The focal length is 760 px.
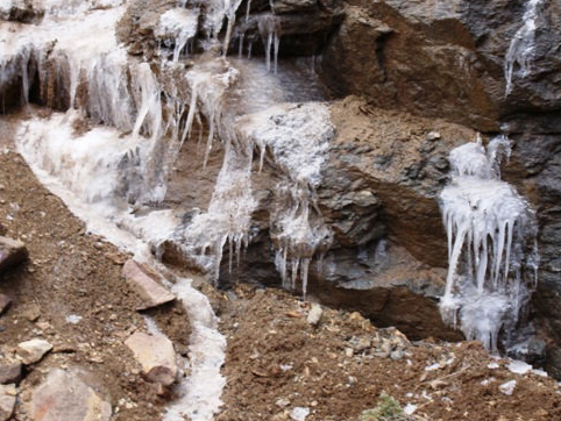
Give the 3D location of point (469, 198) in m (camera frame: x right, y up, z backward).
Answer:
(1.54, 0.10, -6.18)

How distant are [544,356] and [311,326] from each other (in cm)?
196

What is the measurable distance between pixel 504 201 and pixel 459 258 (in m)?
0.59

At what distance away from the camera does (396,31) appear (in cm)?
660

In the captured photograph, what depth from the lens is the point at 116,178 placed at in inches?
283

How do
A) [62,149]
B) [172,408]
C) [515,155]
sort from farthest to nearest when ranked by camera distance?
[62,149]
[515,155]
[172,408]

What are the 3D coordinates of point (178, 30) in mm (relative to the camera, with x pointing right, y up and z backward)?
(-993, 1753, -7290)

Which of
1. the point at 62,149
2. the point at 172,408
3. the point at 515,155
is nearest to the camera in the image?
the point at 172,408

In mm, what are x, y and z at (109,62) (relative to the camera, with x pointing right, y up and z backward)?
(-1754, 1526, -7680)

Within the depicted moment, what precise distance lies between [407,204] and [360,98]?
122 centimetres

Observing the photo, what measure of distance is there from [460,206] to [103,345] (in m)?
3.02

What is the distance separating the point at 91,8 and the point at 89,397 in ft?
18.6

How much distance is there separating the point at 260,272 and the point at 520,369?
7.54 feet

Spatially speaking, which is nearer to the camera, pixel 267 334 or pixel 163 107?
pixel 267 334

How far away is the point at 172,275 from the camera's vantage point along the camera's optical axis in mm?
6621

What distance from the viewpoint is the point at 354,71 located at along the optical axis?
6.98 m

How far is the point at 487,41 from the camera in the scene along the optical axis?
619 cm

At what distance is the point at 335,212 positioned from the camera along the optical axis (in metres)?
6.43

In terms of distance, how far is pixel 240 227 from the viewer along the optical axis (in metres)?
6.67

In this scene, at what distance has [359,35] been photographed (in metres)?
6.80

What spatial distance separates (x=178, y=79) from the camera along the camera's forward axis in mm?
7156

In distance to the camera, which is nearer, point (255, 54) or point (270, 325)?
point (270, 325)
